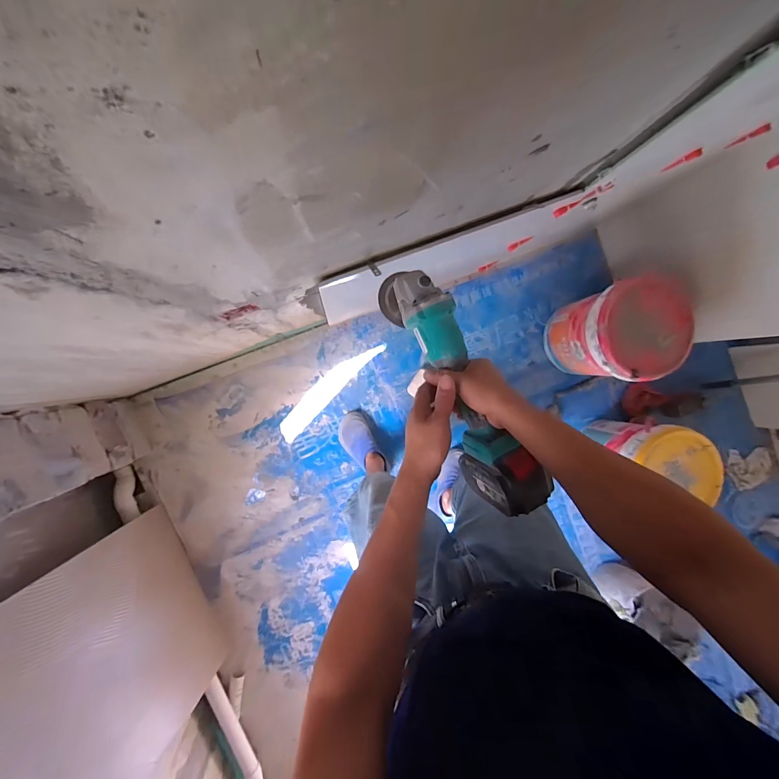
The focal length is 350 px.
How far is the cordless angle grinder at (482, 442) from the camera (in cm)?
51.2
